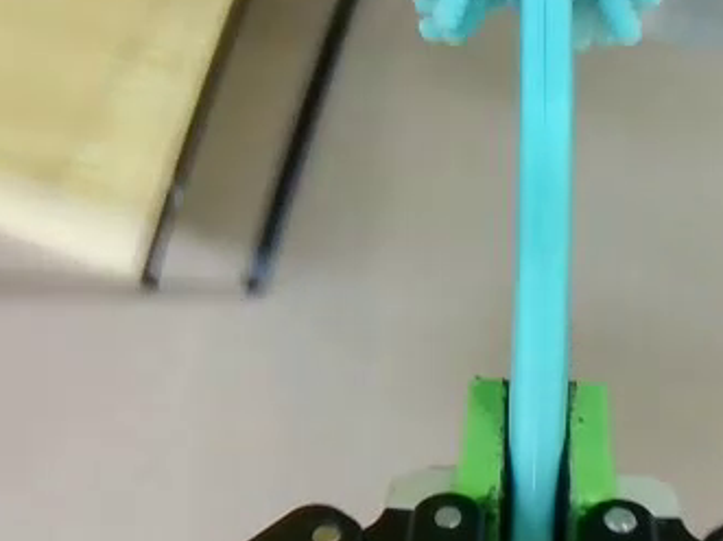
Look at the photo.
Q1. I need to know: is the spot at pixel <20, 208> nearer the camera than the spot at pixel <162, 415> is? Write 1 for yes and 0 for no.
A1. 1

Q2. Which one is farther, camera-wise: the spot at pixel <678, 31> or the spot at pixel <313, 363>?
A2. the spot at pixel <678, 31>

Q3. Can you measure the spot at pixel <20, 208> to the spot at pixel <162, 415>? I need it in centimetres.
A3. 19.3 cm

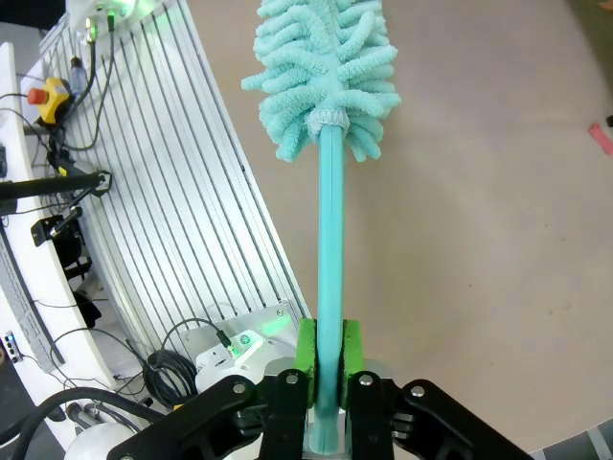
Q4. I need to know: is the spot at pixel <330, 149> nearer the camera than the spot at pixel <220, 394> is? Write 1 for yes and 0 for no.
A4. 0

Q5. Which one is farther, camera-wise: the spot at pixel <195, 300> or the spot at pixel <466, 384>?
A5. the spot at pixel <195, 300>

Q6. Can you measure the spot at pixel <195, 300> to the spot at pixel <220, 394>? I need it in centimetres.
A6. 53.7 cm

